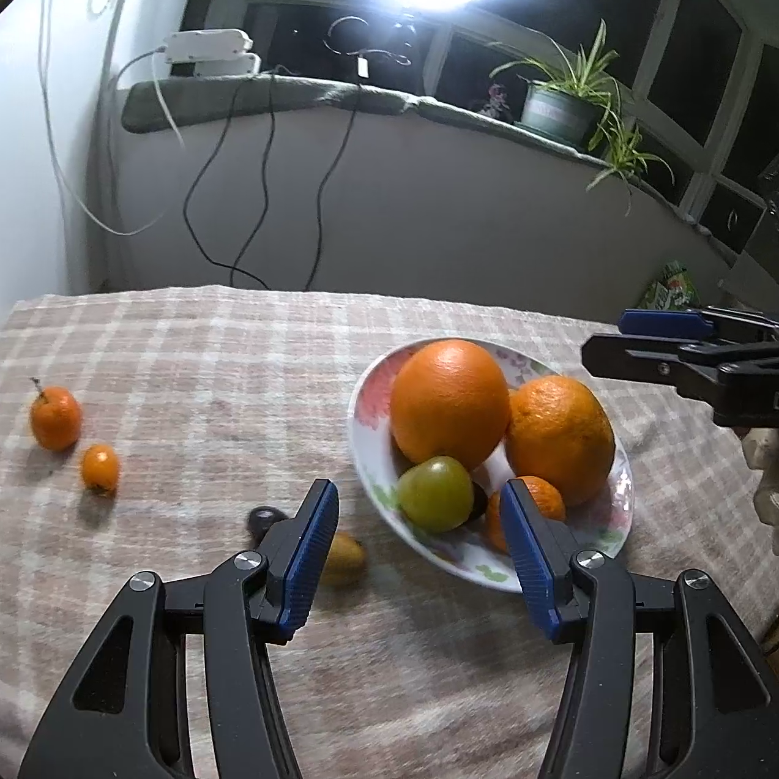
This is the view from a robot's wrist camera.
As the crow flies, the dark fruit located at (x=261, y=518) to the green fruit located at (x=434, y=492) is 7.8 cm.
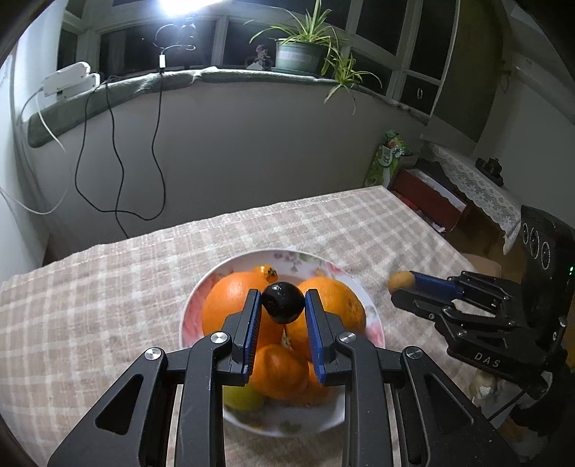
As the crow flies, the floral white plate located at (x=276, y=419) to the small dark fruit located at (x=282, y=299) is 9.8 cm.
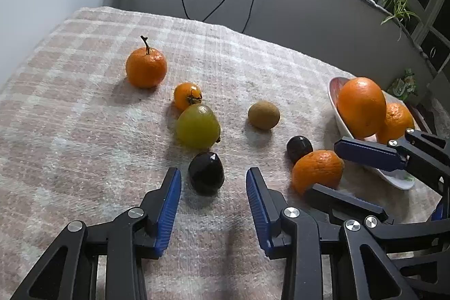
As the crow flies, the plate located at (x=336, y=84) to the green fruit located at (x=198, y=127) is 20.0 cm.
